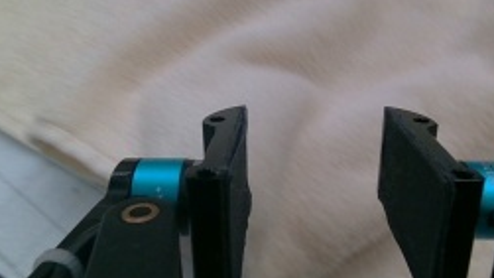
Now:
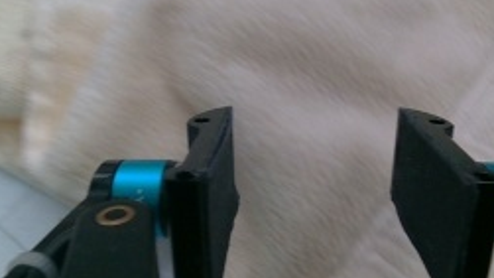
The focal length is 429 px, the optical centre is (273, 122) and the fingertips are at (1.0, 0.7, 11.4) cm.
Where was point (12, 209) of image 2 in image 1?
[33, 180]
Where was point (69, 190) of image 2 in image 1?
[85, 166]
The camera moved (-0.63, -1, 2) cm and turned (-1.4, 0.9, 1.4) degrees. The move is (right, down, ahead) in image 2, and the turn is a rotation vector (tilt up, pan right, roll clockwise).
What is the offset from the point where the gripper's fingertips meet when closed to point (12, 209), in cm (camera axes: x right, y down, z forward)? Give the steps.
Same point in image 1: (33, 180)
Lens distortion: small
With the camera's turn undone = (33, 180) rotated by (1.4, -0.9, -1.4) degrees = (26, 176)
Disparity in y = 176 − 209 = -33 px
Pixels from centre = 176 − 122 = 54 px
Depth = (focal length × move down − pixels from centre × move ahead) ÷ disparity = (429 × (-1) − 54 × 2) ÷ (-33) = (-429 − 108) ÷ (-33) = -537 ÷ (-33) = 16.3 cm
Right of the camera = (x − centre x) × depth ÷ focal length = (12 − 273) × 16.3 ÷ 429 = -9.9 cm
Down from the camera = (y − centre y) × depth ÷ focal length = (209 − 122) × 16.3 ÷ 429 = 3.3 cm
Offset = (right, down, depth) − fingertips = (-9.9, 3.3, 16.3) − (1.0, 0.7, 11.4) = (-10.9, 2.6, 4.9) cm
Between the fingers? no
